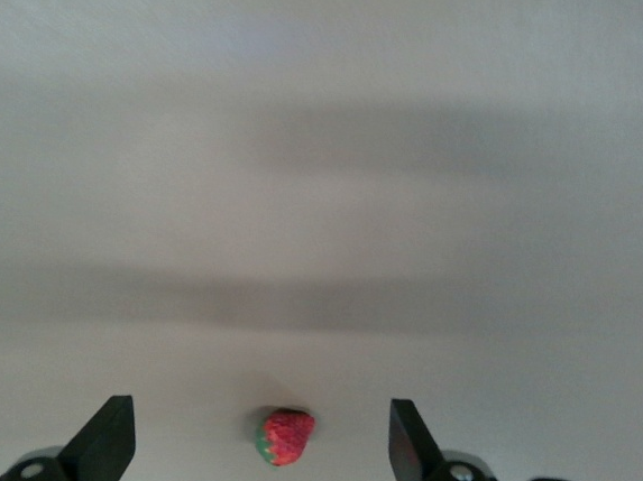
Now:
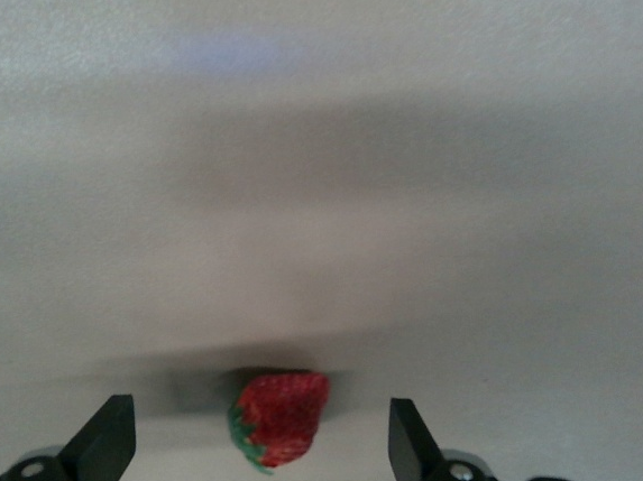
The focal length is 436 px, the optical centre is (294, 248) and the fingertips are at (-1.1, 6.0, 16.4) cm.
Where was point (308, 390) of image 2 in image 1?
[303, 426]
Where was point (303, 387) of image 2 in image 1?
[300, 423]
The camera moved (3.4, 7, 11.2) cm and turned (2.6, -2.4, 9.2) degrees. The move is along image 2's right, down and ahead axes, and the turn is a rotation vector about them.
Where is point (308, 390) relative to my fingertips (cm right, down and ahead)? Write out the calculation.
In image 1: (303, 426)
Lens distortion: small
With the camera's turn undone = (303, 426) rotated by (-2.6, 2.4, -9.2) degrees = (352, 445)
Shift in y = 445 - 390 = 55 px
Pixels from centre = 445 - 248 = 197 px
Depth = (focal length × move down - pixels from centre × move ahead) / shift = (436 × 7 - 197 × 11.2) / 55 = (3052 - 2206.4) / 55 = 845.6 / 55 = 15.4 cm
Right of the camera = (x - centre x) × depth / focal length = (308 - 294) × 15.4 / 436 = 0.5 cm
Down from the camera = (y - centre y) × depth / focal length = (390 - 248) × 15.4 / 436 = 5.0 cm
From the fingertips = (right, down, depth) - fingertips = (0.5, 5.0, 15.4) - (-1.1, 6.0, 16.4) = (1.6, -1.0, -1.0) cm
Between the fingers? maybe
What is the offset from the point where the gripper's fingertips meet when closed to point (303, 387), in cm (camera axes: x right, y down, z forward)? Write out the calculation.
In image 1: (300, 423)
Lens distortion: too large to triangulate
Depth ≈ 15.6 cm
Right of the camera = (x - centre x) × depth / focal length = (303 - 294) × 15.6 / 436 = 0.3 cm
Down from the camera = (y - centre y) × depth / focal length = (387 - 248) × 15.6 / 436 = 5.0 cm
From the fingertips = (right, down, depth) - fingertips = (0.3, 5.0, 15.6) - (-1.1, 6.0, 16.4) = (1.4, -1.0, -0.8) cm
Between the fingers? maybe
